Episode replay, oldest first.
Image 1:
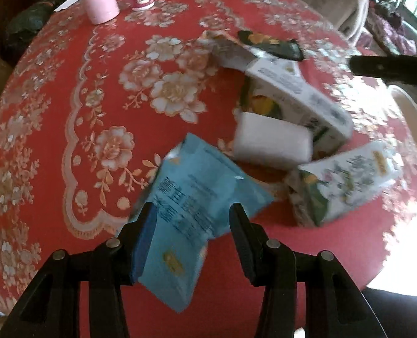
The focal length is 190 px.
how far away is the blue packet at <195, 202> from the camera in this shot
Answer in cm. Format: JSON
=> {"estimate_cm": 13.1}
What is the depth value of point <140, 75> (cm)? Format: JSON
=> {"estimate_cm": 20.0}
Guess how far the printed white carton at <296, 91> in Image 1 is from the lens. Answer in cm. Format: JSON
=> {"estimate_cm": 13.1}
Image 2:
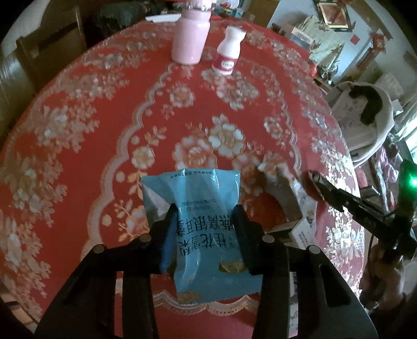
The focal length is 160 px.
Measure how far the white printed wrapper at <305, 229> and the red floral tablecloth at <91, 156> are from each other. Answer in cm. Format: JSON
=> {"estimate_cm": 25.6}
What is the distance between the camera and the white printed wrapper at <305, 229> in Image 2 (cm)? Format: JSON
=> {"estimate_cm": 13.3}
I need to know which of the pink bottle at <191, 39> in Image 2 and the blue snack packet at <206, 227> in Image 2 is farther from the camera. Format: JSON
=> {"estimate": "pink bottle"}
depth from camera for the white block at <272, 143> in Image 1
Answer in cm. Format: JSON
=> {"estimate_cm": 12.9}
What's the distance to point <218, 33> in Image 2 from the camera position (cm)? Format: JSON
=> {"estimate_cm": 46.9}
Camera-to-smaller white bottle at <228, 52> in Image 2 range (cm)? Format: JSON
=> {"estimate_cm": 25.6}
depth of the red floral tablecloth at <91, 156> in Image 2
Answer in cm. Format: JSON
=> {"estimate_cm": 16.2}
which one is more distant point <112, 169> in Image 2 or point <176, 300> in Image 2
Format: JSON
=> {"estimate": "point <112, 169> in Image 2"}
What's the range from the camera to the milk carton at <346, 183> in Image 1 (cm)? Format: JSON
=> {"estimate_cm": 11.9}
